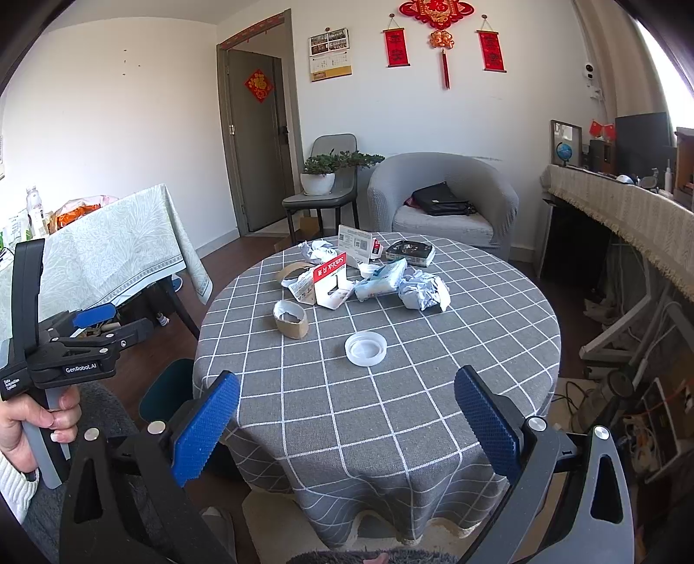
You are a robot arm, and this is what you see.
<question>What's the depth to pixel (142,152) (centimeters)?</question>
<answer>~135.4 centimeters</answer>
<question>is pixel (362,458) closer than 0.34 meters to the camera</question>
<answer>Yes</answer>
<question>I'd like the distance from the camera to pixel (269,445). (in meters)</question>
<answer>~0.176 meters</answer>
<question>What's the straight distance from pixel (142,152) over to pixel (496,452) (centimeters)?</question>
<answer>~233.4 centimeters</answer>
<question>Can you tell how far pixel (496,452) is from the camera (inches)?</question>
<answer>~2.7 inches</answer>
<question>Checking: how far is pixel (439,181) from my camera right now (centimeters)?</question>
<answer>~145.4 centimeters</answer>
